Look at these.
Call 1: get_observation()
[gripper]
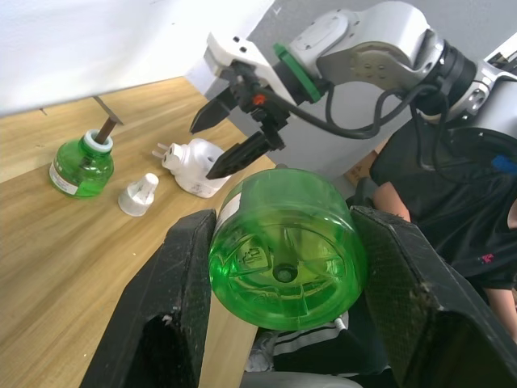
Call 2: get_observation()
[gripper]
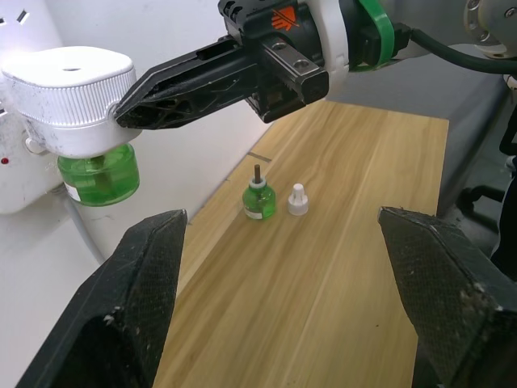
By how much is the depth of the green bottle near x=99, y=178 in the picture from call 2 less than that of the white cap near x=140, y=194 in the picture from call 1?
9.4cm

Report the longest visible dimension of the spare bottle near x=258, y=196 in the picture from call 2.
Approximately 7.1cm

